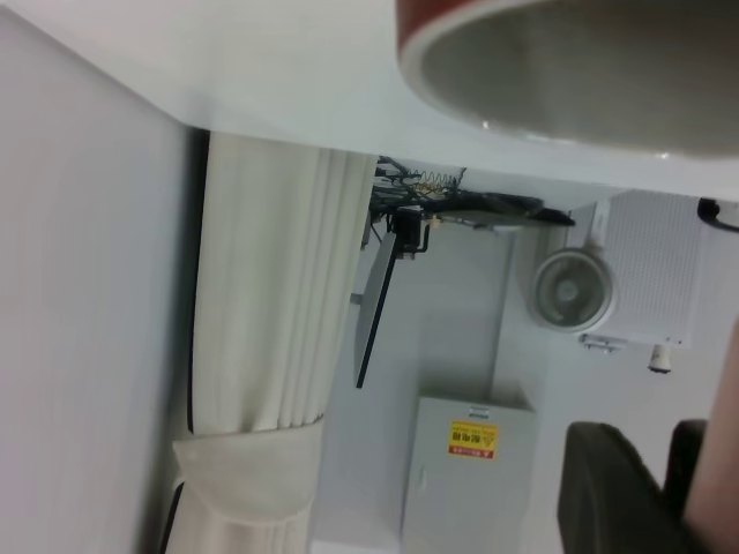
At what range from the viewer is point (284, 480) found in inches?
30.92

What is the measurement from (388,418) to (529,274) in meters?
0.96

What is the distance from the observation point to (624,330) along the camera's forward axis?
9.621 ft

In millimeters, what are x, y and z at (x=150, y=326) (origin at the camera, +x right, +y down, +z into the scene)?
(-214, 43, 710)

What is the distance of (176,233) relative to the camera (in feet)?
2.43

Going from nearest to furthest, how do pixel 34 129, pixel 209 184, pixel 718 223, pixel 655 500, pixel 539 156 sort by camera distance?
pixel 655 500, pixel 34 129, pixel 539 156, pixel 209 184, pixel 718 223

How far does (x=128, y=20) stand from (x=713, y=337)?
3.36 m

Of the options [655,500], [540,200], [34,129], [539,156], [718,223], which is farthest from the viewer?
[718,223]

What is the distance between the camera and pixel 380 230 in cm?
232.3

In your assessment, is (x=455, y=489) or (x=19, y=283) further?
(x=455, y=489)

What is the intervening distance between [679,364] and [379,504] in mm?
1560

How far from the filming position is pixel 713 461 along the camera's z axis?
112 mm

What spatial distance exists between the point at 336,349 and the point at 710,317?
9.522 feet

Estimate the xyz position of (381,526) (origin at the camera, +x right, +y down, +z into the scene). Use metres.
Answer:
(0.087, 1.187, 3.434)

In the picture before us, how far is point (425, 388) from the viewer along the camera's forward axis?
337.5cm

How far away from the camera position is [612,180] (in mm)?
714

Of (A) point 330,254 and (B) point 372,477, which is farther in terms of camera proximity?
(B) point 372,477

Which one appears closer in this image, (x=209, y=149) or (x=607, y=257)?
(x=209, y=149)

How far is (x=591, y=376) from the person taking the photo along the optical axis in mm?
3313

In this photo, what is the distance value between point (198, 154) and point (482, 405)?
2.76 metres

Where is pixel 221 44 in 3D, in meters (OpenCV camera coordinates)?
(-0.084, -0.141, 0.417)

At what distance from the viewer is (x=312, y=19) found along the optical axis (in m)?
0.36

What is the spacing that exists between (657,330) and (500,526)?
1.20 m
